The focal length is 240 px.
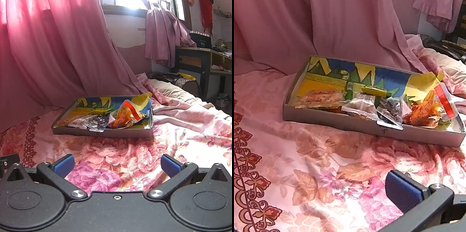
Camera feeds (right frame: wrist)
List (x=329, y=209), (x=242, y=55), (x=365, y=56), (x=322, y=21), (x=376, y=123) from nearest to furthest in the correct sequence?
(x=329, y=209), (x=376, y=123), (x=242, y=55), (x=322, y=21), (x=365, y=56)

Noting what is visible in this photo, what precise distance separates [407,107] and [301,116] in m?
0.194

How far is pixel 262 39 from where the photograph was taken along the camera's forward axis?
1.922 feet

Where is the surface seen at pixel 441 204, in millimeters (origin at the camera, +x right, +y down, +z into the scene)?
(36, 34, 85)

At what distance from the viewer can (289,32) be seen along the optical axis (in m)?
0.646

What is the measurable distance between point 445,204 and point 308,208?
22.1 centimetres

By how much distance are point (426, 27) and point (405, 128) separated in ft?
2.549

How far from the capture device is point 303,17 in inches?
25.84

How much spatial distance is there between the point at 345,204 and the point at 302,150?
11.1 centimetres

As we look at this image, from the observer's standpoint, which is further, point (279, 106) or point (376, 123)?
point (279, 106)

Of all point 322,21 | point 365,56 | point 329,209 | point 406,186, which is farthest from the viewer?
point 365,56

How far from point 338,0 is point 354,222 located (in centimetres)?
63.4

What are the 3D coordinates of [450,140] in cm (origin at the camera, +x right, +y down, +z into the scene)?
(19.0, 4.5, 42.9)

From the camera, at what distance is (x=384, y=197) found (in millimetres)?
315

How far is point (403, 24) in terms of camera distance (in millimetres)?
945

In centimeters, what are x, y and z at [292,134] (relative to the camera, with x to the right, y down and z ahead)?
(-9.1, 3.0, 37.7)

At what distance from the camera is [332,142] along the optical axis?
1.266 feet

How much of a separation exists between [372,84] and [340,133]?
22.4 cm

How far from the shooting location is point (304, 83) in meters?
0.545

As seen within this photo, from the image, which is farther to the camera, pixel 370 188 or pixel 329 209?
pixel 370 188

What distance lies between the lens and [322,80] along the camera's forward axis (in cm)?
57.1

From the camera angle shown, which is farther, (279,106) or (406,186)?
(279,106)

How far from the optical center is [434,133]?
1.382ft
